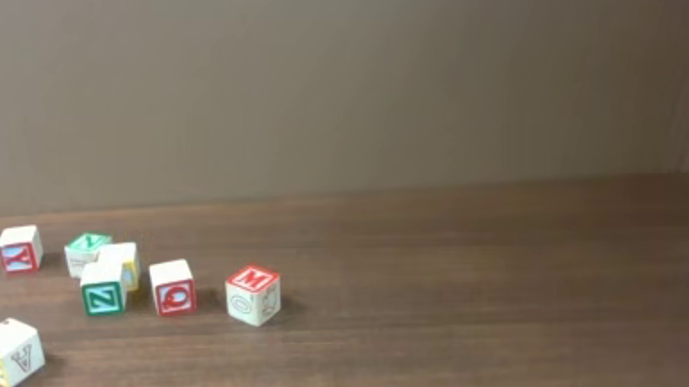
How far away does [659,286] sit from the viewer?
48.4 cm

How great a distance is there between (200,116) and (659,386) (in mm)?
441

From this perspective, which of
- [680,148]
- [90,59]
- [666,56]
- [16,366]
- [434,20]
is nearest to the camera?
[16,366]

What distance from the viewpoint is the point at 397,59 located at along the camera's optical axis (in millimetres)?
598

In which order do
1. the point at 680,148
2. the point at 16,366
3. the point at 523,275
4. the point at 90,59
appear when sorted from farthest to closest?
the point at 680,148 > the point at 90,59 > the point at 523,275 > the point at 16,366

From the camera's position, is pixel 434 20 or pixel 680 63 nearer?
pixel 434 20

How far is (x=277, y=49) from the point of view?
1.868 feet

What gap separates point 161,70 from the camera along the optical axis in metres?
0.555

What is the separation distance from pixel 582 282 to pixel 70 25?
503 millimetres

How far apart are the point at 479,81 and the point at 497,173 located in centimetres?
11.1

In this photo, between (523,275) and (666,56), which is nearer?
(523,275)

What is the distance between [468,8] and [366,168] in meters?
0.189

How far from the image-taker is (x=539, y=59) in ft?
2.058

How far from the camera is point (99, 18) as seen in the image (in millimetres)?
524

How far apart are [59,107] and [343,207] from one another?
30.6cm

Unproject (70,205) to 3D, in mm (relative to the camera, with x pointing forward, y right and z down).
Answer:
(595, -298, 13)

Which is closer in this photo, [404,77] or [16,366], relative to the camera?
[16,366]

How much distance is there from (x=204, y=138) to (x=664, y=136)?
50.6 cm

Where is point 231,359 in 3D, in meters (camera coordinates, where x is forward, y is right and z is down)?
(0.384, -0.077, 0.113)

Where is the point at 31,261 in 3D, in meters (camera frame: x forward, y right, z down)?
(0.475, -0.276, 0.060)

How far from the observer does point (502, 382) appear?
0.374 m

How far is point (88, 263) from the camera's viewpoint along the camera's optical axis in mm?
435

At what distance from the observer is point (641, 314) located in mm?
447
